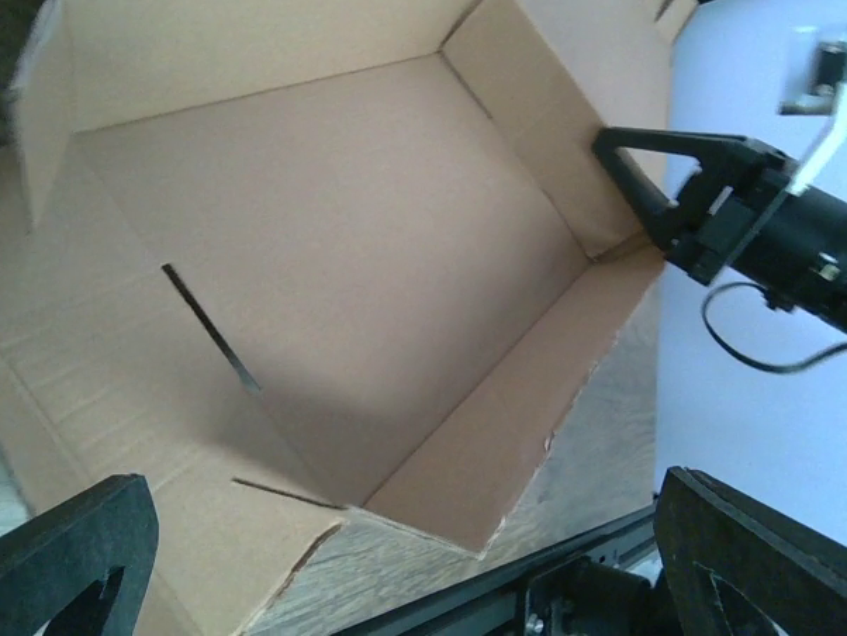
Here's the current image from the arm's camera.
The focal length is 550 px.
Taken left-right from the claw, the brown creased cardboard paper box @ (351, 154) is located 2.9 centimetres left.
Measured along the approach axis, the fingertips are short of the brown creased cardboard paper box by 23.5 centimetres.
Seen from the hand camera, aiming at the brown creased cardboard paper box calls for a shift up.
